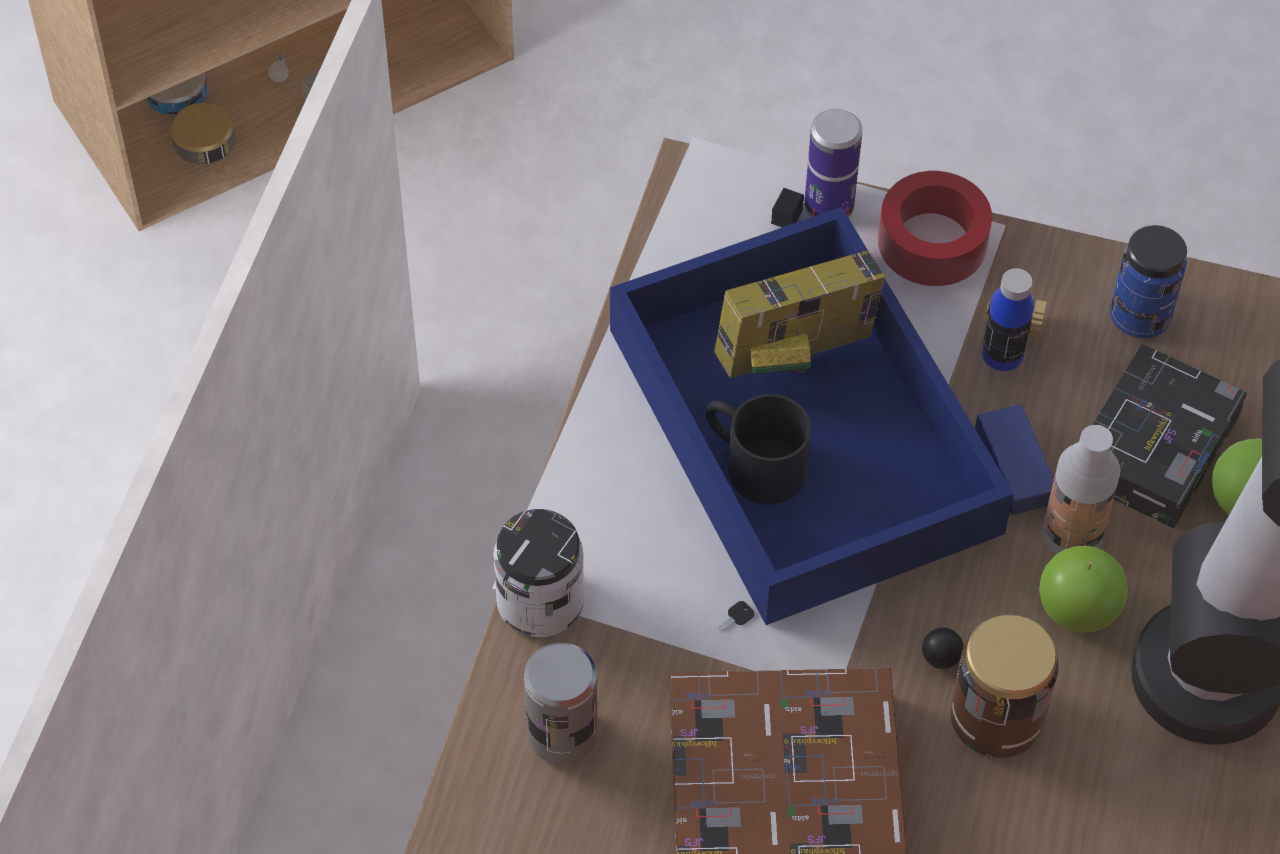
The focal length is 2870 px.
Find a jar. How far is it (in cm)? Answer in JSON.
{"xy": [1149, 281], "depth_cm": 287.7}
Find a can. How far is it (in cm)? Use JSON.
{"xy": [561, 703], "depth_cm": 258.8}
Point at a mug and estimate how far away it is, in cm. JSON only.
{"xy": [765, 446], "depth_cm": 287.7}
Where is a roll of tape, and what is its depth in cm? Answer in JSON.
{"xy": [944, 202], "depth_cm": 303.0}
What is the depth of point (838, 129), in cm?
293.9
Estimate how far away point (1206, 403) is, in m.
2.865
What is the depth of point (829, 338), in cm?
289.3
